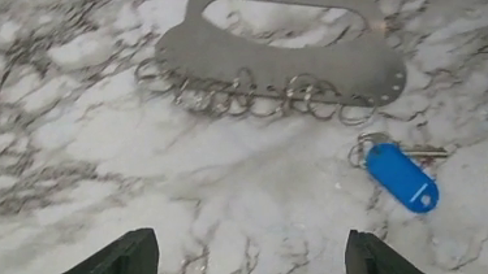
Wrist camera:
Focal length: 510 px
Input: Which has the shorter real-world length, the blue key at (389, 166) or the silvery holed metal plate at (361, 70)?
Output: the blue key
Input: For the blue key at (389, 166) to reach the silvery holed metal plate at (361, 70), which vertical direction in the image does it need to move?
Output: up
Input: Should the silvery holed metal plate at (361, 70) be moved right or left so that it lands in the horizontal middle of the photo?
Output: left
